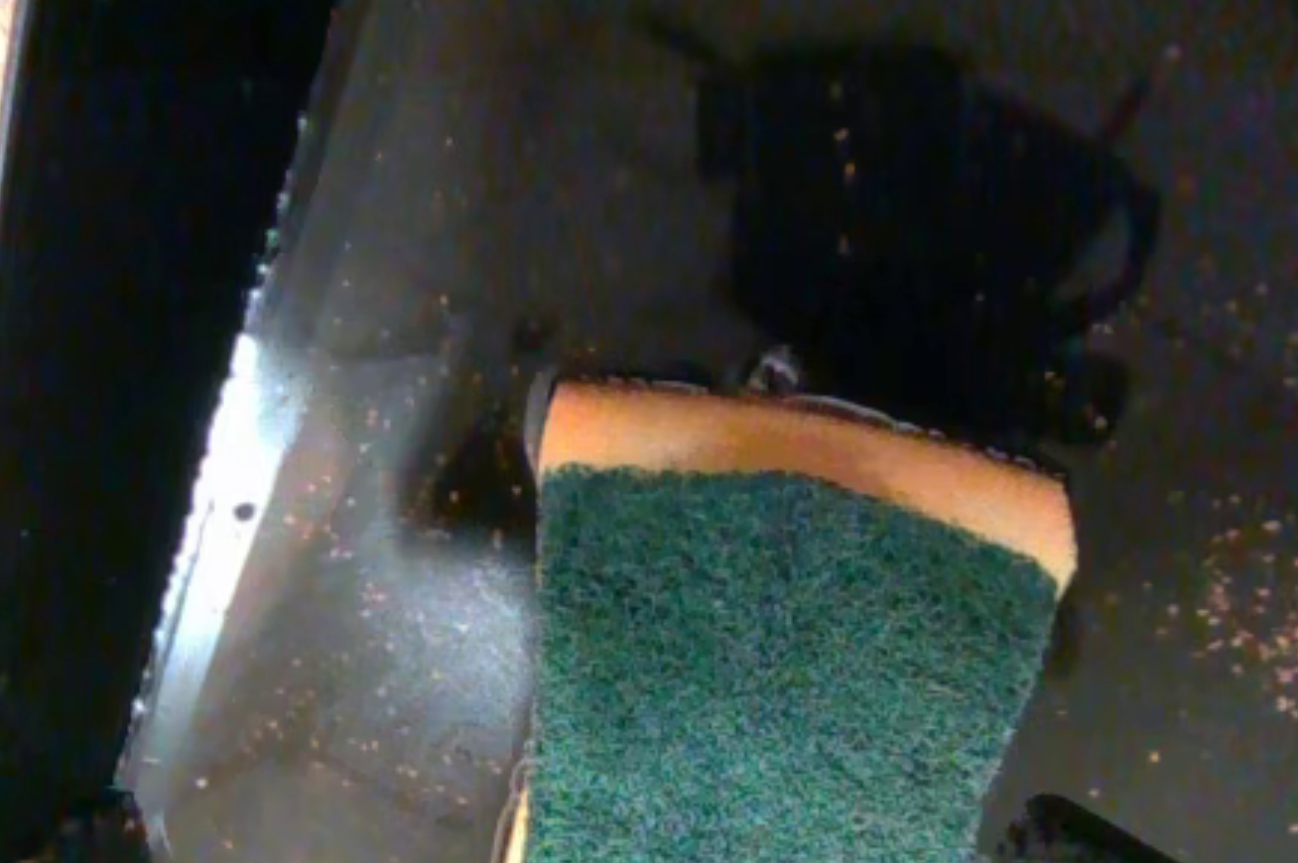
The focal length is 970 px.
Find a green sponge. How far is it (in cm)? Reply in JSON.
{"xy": [796, 635], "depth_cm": 9.3}
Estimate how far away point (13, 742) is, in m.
0.127
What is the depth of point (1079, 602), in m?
0.115
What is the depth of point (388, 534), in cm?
13.3
